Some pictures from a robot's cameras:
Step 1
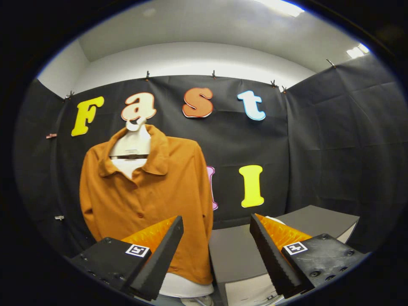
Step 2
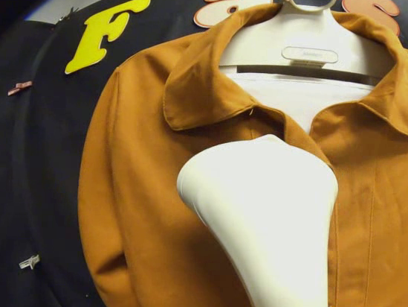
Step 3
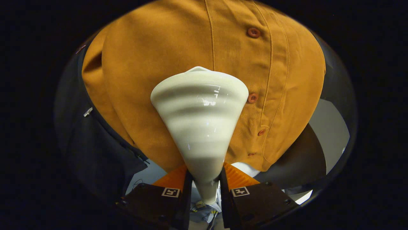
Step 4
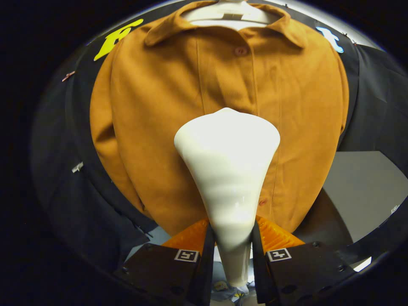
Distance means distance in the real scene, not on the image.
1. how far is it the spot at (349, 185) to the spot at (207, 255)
approx 10.5 inches
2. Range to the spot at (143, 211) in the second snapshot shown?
The spot at (143, 211) in the second snapshot shown sits about 7.4 inches away.
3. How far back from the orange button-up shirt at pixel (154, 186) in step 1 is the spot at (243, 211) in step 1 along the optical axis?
19.9 inches farther.
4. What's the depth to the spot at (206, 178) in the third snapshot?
Looks like 3.9 inches.
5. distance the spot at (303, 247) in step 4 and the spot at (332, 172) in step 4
8.9 inches
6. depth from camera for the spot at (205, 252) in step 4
That's 2.9 inches.
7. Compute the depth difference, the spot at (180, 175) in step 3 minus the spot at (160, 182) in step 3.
0.8 inches behind.
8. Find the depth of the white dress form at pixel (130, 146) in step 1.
Its depth is about 14.6 inches.
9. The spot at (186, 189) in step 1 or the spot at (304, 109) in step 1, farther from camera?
Farther: the spot at (304, 109) in step 1
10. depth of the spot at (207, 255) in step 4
Approximately 2.7 inches.
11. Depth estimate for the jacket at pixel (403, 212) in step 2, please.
5.3 inches.
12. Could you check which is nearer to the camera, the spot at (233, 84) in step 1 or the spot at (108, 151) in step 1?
It looks like the spot at (108, 151) in step 1 is nearer.
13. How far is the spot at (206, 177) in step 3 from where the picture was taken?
Maybe 3.9 inches.
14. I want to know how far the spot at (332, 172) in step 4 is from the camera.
7.0 inches.
